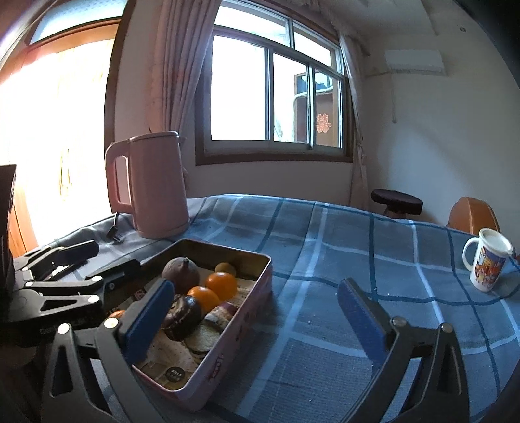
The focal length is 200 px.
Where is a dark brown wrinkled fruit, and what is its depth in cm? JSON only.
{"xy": [181, 270], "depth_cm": 22.3}
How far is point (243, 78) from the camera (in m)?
1.207
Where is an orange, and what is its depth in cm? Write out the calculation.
Location: (221, 282)
Opposite edges: (212, 273), (234, 295)
Apparent span = sqrt((234 - 212)**2 + (295 - 273)**2) = 31 px
Physical span ~ 3.8 cm
Depth = focal length * physical span / apparent span = 200 * 3.8 / 31 = 24.5 cm
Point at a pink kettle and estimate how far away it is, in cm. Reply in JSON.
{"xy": [158, 207], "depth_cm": 39.3}
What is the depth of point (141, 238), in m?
0.395
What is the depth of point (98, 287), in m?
0.097
